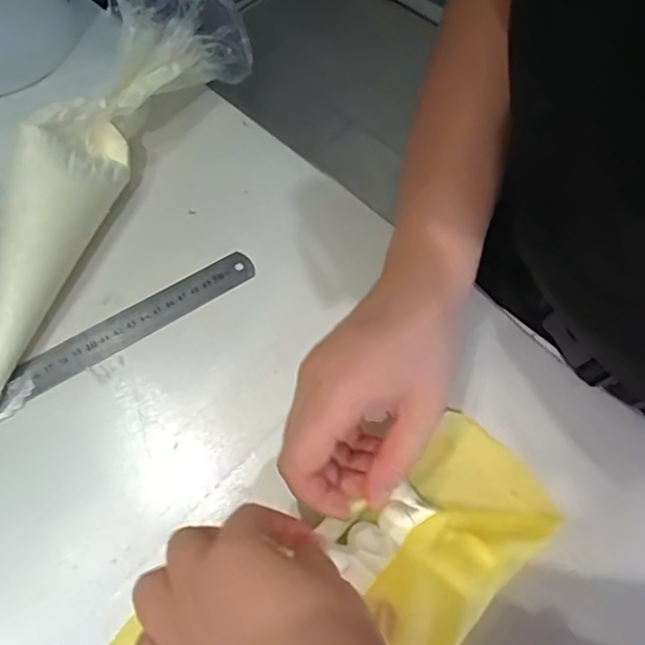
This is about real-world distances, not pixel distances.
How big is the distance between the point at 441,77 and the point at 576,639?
326 mm

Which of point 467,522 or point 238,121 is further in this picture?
point 238,121

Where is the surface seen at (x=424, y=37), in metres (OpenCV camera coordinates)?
(0.350, -1.003, 2.051)

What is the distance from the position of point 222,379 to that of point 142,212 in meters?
0.155

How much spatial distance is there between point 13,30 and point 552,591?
1.866 feet

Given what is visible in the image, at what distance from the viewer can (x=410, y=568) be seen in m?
0.326

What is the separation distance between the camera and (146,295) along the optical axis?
0.412 m

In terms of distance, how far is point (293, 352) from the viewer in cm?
40.4

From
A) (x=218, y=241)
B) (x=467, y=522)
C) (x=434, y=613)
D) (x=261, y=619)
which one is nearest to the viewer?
(x=261, y=619)

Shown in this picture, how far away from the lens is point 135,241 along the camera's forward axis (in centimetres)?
43.1

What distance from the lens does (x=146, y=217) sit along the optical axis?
444 millimetres

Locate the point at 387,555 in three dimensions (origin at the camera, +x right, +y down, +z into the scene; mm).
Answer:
(35, 128, 333)

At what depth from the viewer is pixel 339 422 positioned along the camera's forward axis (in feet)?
0.914

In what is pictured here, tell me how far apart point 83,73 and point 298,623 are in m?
0.486

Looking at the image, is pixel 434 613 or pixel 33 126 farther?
pixel 33 126

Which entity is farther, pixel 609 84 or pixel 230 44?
pixel 230 44

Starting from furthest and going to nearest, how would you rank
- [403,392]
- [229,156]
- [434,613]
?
1. [229,156]
2. [434,613]
3. [403,392]

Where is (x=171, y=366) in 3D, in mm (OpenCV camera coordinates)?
(-103, 28, 390)

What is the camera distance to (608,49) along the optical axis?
22.2 centimetres

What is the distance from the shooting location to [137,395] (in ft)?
1.238

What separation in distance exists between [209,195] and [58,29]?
0.730 ft

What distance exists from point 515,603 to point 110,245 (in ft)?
1.155

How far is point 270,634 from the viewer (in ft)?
0.670
